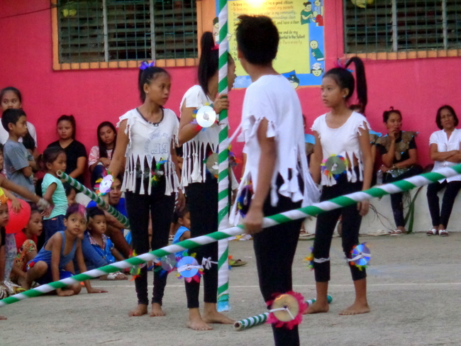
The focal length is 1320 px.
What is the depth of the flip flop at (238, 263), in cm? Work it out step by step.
Edges: (228, 262), (246, 263)
True span ≈ 20.8 cm
Span in pixels = √((246 - 228)² + (263 - 262)²) = 18 px
Distance = focal length × true span / span in pixels = 1320 × 20.8 / 18 = 1525.3 cm
